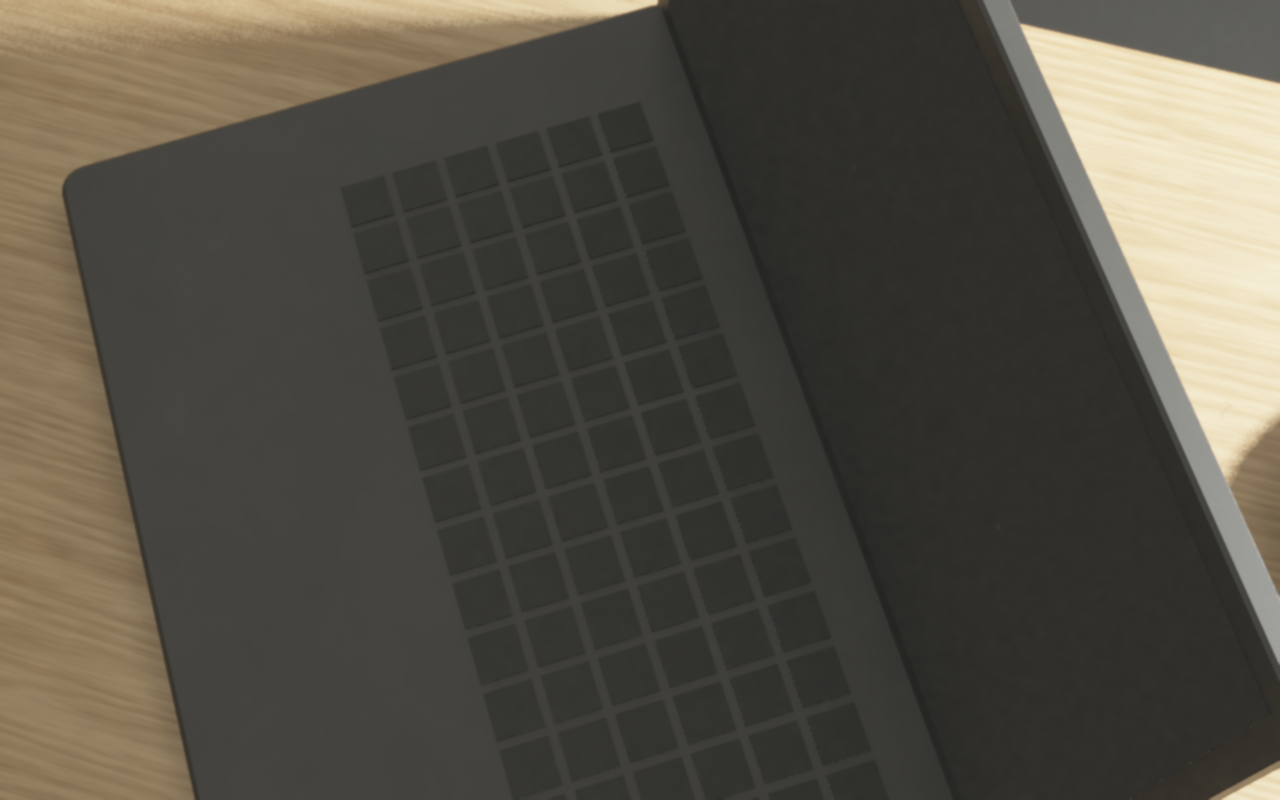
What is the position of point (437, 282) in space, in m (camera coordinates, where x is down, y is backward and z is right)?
(-0.041, -0.655, -0.070)

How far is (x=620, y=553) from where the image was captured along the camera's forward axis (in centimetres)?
61.8

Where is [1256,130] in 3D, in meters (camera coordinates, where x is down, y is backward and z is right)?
(-0.097, -0.680, 0.221)

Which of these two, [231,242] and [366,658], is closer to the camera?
[366,658]

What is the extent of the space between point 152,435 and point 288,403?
47 mm

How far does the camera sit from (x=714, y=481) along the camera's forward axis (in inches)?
24.59

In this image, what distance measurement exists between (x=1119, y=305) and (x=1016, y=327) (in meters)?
0.05

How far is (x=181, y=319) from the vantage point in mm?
654

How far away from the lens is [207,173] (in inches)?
26.56

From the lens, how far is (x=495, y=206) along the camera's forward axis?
2.181 feet

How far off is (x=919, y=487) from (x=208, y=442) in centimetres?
24.2

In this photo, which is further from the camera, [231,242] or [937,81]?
[231,242]

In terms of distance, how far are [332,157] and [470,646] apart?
18.7cm

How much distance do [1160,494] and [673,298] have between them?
259 mm

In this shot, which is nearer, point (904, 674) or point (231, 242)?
point (904, 674)

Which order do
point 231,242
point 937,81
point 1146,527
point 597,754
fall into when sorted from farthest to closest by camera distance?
point 231,242 > point 597,754 > point 937,81 > point 1146,527

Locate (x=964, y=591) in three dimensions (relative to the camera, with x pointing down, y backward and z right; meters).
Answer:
(0.054, -0.538, 0.092)

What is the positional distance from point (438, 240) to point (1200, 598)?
12.96 inches

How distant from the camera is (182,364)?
25.50 inches

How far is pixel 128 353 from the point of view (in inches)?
25.58

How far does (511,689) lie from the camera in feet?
1.97

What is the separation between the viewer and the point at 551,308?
0.65 m

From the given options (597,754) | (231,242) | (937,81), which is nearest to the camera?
(937,81)
